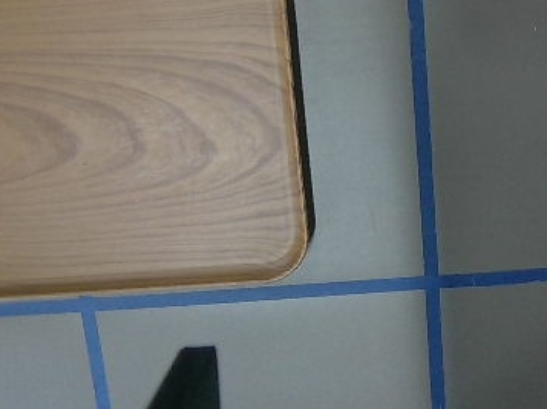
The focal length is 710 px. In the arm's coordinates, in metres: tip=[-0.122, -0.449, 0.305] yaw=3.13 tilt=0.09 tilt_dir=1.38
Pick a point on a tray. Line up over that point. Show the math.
Tray: pixel (92, 115)
Going straight down, the gripper lands at: (402, 100)
Error right in the image: about -0.204 m
Error up in the image: about -0.008 m
Image right, in the arm's axes = (cos(yaw), sin(yaw)) = (cos(3.13), sin(3.13)) = (-1.000, 0.012)
Image up, in the arm's axes = (-sin(yaw), cos(yaw)) = (-0.012, -1.000)
Move = error right * image right + error up * image up = -0.204 * (-1.000, 0.012) + (-0.008) * (-0.012, -1.000) = (0.204, 0.006) m
Target = tip + move = (-0.122, -0.449) + (0.204, 0.006) = (0.082, -0.443) m
Length of the move = sqrt(0.204^2 + 0.006^2) = 0.204 m
Already lined up (within 0.02 m)? 0.204 >= 0.02, so no
